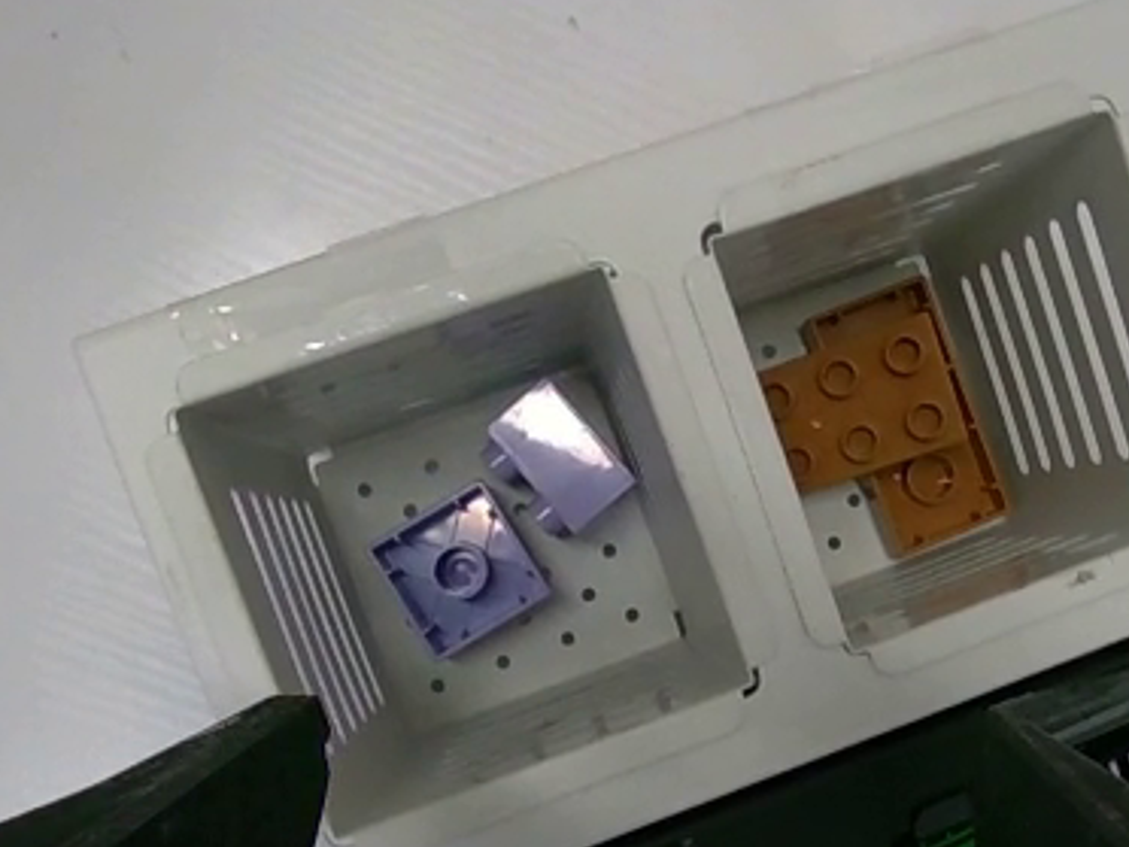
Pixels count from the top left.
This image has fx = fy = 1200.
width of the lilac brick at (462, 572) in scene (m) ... 0.031
